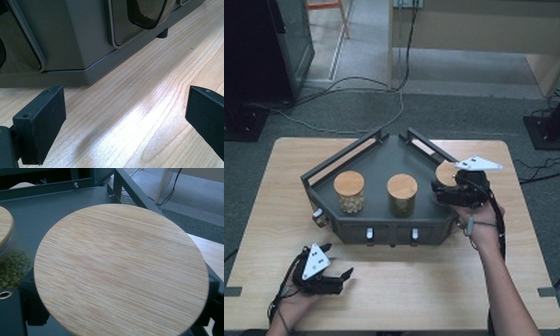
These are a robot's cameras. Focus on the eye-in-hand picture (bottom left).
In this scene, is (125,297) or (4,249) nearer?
(125,297)

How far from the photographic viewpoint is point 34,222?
0.775 feet

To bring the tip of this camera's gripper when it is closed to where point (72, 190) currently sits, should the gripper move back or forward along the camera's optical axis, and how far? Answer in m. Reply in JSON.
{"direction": "forward", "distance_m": 0.193}

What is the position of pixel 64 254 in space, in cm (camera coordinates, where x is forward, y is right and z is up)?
(7.0, -2.2, -0.1)

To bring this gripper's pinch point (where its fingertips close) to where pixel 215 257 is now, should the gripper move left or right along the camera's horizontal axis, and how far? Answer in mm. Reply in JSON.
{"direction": "right", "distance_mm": 238}

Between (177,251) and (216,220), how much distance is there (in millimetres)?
1860

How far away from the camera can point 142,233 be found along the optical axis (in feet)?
0.261

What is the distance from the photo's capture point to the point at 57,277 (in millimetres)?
63

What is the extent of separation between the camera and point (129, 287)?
0.207 feet

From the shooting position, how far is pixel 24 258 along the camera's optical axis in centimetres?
11.9

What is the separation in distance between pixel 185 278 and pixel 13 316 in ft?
0.231

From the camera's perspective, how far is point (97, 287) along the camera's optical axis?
62mm

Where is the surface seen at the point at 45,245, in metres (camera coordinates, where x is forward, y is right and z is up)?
(0.072, -0.033, 0.003)

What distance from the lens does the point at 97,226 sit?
80 millimetres

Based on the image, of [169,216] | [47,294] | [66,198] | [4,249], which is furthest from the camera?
[169,216]

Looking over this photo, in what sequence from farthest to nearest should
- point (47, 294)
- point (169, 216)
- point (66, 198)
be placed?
point (169, 216)
point (66, 198)
point (47, 294)

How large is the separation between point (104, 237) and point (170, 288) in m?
0.037

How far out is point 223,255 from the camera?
0.378 meters

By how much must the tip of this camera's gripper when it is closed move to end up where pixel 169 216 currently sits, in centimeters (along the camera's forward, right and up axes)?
(148.6, 58.2, 36.6)

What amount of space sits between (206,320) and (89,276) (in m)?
0.063

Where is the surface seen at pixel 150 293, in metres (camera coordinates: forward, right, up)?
(0.063, 0.015, -0.016)

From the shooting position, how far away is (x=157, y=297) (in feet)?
0.203

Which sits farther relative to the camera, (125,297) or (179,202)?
(179,202)

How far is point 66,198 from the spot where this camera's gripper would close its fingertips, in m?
0.224

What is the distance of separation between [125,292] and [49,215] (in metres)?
0.235
